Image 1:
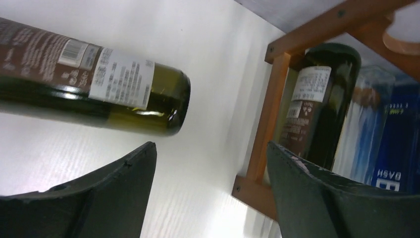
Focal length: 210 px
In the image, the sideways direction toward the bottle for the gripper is left.
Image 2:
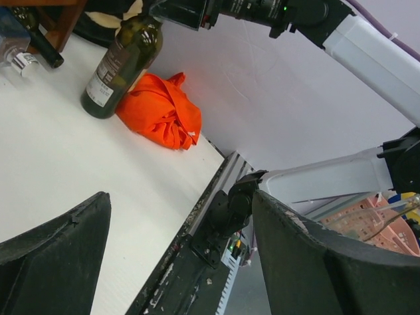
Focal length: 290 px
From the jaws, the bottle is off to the left as seen in the photo.
